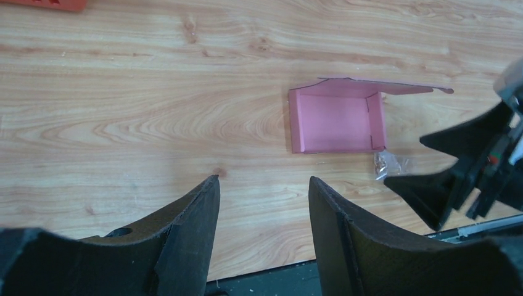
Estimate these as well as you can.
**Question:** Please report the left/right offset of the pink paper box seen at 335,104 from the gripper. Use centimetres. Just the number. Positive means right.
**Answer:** 9.5

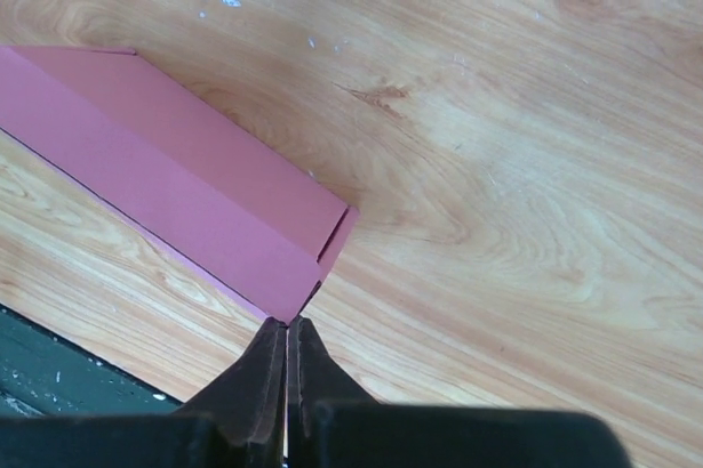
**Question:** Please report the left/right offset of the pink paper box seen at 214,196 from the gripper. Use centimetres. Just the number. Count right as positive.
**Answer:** -1.6

